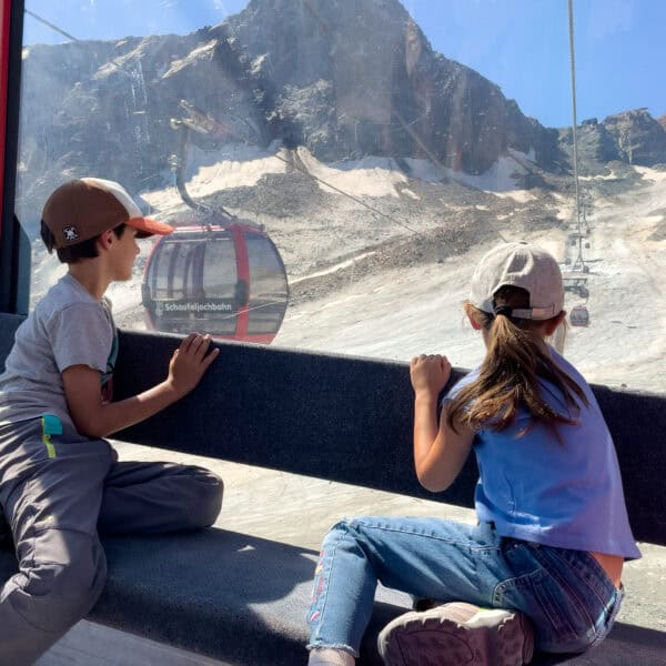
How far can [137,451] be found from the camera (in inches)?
257

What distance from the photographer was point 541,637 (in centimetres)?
120

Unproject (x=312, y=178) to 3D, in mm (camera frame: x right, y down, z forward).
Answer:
(-304, -2295, 12422)

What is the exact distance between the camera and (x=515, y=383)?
4.17 ft

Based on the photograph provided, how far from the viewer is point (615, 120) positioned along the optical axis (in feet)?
16.8

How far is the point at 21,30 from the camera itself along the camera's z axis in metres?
2.73

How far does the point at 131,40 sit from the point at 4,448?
9.88 meters

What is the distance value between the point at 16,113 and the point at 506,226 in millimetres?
6594

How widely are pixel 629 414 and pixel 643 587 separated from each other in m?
1.25

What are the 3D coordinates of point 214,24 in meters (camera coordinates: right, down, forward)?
(-1.61, -4.19, 11.41)

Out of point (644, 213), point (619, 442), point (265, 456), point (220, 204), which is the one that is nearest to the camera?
point (619, 442)

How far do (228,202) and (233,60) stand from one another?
3.23m

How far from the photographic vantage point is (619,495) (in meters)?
1.29

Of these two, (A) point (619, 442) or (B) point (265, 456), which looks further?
(B) point (265, 456)

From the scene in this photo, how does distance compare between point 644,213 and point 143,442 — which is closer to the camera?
point 143,442

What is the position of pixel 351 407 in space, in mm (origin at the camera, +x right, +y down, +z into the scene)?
(39, 161, 1802)

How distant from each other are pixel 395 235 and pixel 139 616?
11.8m

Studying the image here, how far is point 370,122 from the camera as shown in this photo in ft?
33.6

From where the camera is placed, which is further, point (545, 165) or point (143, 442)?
point (545, 165)

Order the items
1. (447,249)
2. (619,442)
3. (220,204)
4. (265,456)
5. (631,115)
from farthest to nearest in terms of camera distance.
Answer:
(220,204)
(447,249)
(631,115)
(265,456)
(619,442)

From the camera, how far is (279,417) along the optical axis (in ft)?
6.22

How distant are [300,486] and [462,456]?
334 centimetres

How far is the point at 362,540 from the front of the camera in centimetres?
136
